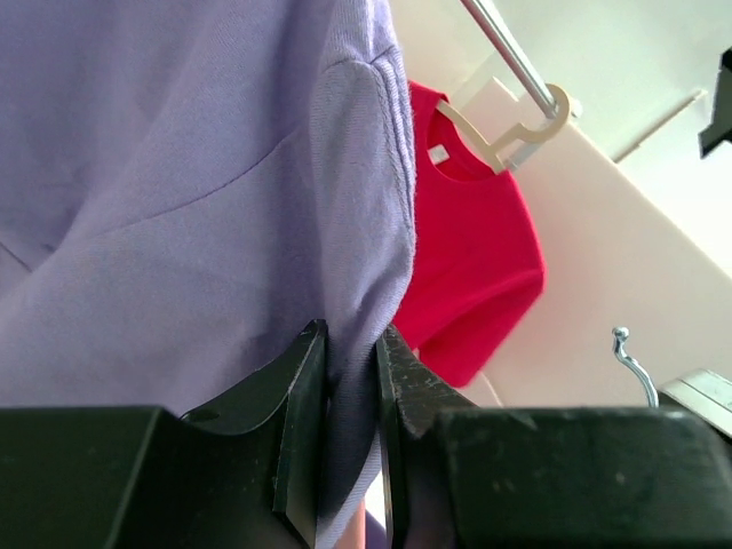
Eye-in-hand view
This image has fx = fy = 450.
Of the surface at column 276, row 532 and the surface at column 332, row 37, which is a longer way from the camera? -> The surface at column 332, row 37 sits farther back.
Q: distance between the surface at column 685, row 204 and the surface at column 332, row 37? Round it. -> Best guess: 205 centimetres.
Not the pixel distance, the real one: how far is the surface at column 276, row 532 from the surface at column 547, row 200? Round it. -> Estimated: 79 centimetres.
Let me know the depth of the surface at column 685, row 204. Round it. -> Roughly 174 centimetres.
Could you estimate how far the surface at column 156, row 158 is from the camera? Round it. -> 16 centimetres or so.
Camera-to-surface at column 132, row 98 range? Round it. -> Approximately 18 centimetres.
